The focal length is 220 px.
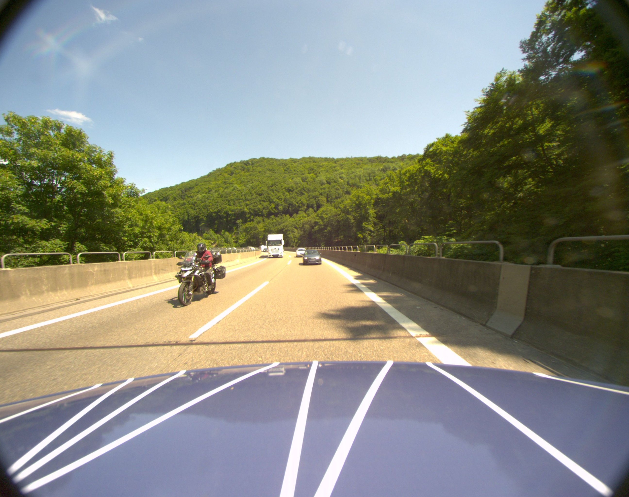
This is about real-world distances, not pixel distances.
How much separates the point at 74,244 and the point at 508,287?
21.2 metres

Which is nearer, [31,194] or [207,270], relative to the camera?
[207,270]

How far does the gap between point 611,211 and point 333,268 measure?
642 inches

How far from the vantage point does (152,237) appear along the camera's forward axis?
674 inches

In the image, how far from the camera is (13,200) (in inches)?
385

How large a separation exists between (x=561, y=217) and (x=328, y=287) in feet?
50.8

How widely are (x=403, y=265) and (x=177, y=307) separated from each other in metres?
7.10

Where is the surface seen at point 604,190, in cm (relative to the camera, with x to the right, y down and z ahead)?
(1586, -331, 1212)

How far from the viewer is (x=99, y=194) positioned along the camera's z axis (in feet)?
39.8

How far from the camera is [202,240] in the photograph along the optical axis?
93.7ft

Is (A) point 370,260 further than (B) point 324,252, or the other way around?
(B) point 324,252

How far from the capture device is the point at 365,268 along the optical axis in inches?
495

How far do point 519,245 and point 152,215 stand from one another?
27521 mm

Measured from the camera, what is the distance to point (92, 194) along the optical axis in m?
12.0

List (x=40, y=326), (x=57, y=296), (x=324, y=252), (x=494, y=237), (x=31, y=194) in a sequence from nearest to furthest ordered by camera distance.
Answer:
1. (x=40, y=326)
2. (x=57, y=296)
3. (x=31, y=194)
4. (x=494, y=237)
5. (x=324, y=252)

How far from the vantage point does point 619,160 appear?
12917 mm

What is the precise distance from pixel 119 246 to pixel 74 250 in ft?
23.2

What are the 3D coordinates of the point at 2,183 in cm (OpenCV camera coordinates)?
(-1262, -272, 888)

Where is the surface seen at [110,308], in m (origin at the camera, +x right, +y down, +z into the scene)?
(-6.25, 1.75, 6.70)

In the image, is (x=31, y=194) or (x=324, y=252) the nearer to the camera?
(x=31, y=194)

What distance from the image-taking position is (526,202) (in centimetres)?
1733

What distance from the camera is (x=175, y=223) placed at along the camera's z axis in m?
24.4

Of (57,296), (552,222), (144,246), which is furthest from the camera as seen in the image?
(144,246)
